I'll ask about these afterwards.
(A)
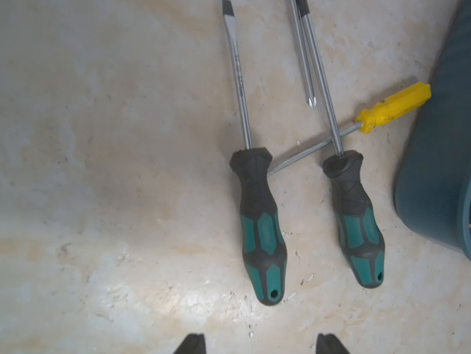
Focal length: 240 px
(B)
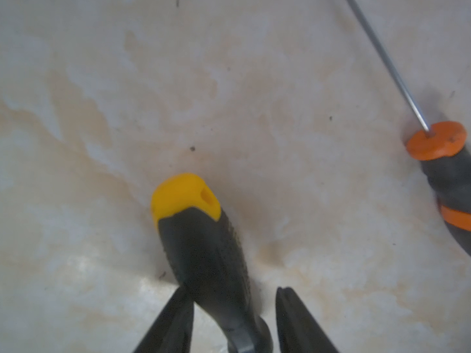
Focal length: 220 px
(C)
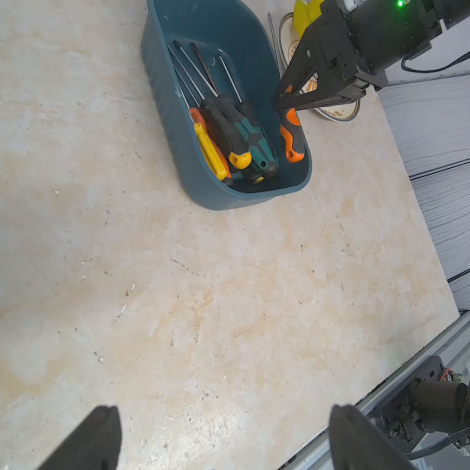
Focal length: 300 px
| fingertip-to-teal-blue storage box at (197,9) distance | 41.3 centimetres |
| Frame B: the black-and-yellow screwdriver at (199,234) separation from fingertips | 4.0 centimetres |
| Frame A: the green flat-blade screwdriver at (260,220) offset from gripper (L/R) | 0.4 centimetres right |
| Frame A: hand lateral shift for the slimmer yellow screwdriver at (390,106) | 10.7 centimetres right |
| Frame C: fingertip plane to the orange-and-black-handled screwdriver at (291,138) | 30.7 centimetres |
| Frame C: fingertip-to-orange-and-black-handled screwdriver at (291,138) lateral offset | 9.0 centimetres right |
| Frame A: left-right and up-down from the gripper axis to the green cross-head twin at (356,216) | 7.6 centimetres right, then 0.2 centimetres up |
